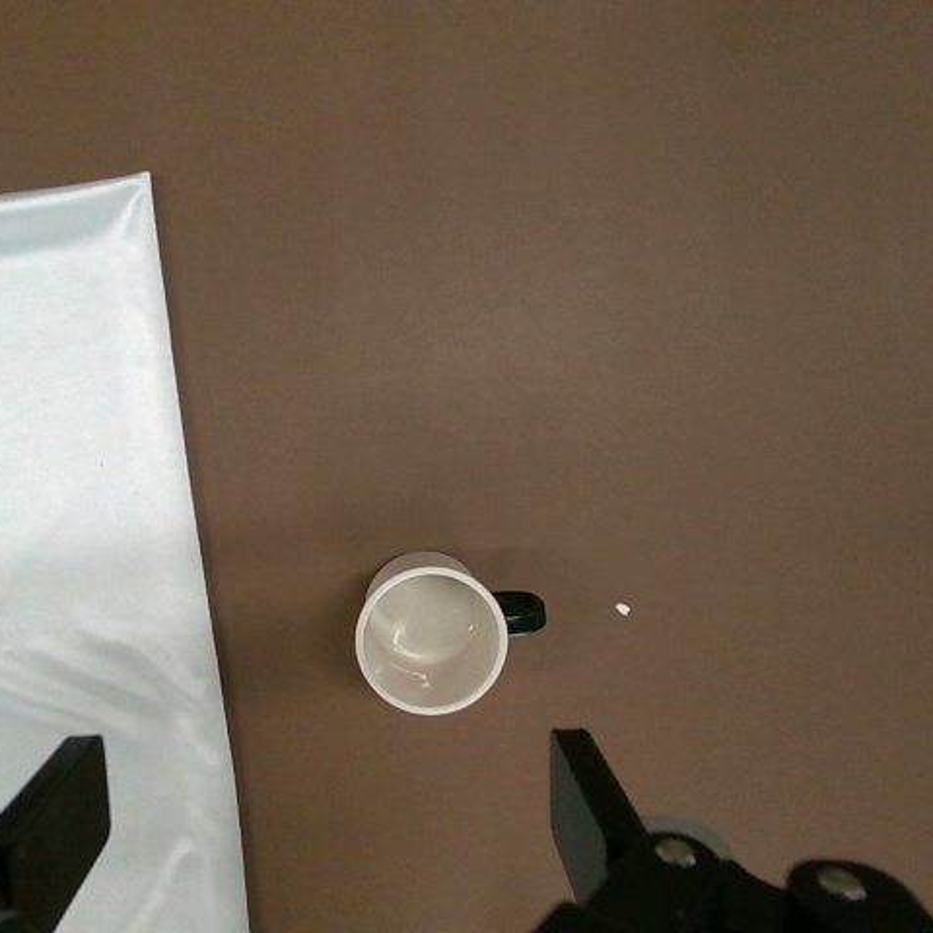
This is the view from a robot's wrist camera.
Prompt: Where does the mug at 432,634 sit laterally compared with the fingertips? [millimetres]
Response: right: 53 millimetres

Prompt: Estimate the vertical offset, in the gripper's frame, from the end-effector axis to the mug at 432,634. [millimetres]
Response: down: 106 millimetres

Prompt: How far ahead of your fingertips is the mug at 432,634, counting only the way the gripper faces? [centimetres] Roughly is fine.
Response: 38 centimetres

